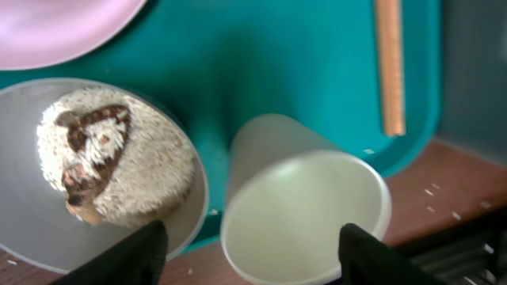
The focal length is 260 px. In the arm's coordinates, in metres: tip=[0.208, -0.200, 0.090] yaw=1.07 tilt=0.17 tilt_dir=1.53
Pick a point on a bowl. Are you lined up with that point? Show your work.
Bowl: pixel (51, 241)
Spot straight below the gripper: (234, 148)
Offset right in the picture ≈ -0.115 m
Offset up in the picture ≈ -0.049 m
Picture right, in the arm's axes = (cos(yaw), sin(yaw)) = (cos(1.07), sin(1.07)) = (0.480, 0.877)
Picture up, in the arm's axes = (-sin(yaw), cos(yaw)) = (-0.877, 0.480)
Move = offset right · picture right + offset up · picture up = -0.115 · (0.480, 0.877) + (-0.049) · (-0.877, 0.480) = (-0.012, -0.124) m
Goal = tip + move = (0.208, -0.200) + (-0.012, -0.124) = (0.196, -0.324) m
Distance to move = √((-0.012)² + (-0.124)²) = 0.125 m
Lined up (within 0.02 m)? 0.125 ≥ 0.02, so no
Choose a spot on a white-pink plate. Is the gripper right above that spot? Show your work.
White-pink plate: pixel (53, 30)
Spot straight below the gripper: (234, 148)
Offset right in the picture ≈ -0.090 m
Offset up in the picture ≈ 0.071 m
Picture right, in the arm's axes = (cos(yaw), sin(yaw)) = (cos(1.07), sin(1.07)) = (0.480, 0.877)
Picture up, in the arm's axes = (-sin(yaw), cos(yaw)) = (-0.877, 0.480)
Move = offset right · picture right + offset up · picture up = -0.090 · (0.480, 0.877) + 0.071 · (-0.877, 0.480) = (-0.105, -0.045) m
Goal = tip + move = (0.208, -0.200) + (-0.105, -0.045) = (0.103, -0.245) m
Distance to move = √((-0.105)² + (-0.045)²) = 0.114 m
Lined up (within 0.02 m)? 0.114 ≥ 0.02, so no
